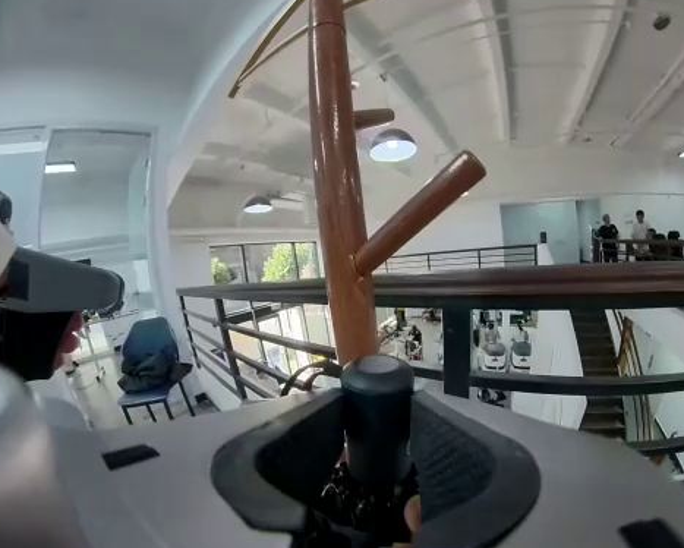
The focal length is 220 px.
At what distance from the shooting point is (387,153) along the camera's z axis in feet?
7.87

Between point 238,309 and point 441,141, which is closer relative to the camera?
point 441,141

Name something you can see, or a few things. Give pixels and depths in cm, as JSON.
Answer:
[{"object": "pole", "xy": [339, 201], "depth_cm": 14.0}]

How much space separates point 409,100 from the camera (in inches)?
125.95

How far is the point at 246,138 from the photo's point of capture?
12.077 ft

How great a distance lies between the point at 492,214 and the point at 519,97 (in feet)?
9.64

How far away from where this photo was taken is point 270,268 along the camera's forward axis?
6.77 meters

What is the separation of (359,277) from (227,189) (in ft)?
19.81

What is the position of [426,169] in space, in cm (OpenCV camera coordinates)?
(229.8, -297.2, 558.3)

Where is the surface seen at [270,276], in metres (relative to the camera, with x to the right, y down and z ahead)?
(-2.207, 0.059, 6.772)

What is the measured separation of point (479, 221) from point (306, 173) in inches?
184.29

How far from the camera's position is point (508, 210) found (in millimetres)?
4725

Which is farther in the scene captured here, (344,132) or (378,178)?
(378,178)

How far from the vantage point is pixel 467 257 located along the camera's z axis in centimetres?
545.0

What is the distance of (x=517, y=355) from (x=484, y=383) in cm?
539.2

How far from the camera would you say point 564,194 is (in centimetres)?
363.5

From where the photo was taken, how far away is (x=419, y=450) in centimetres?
8.4

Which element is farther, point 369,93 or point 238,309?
point 238,309
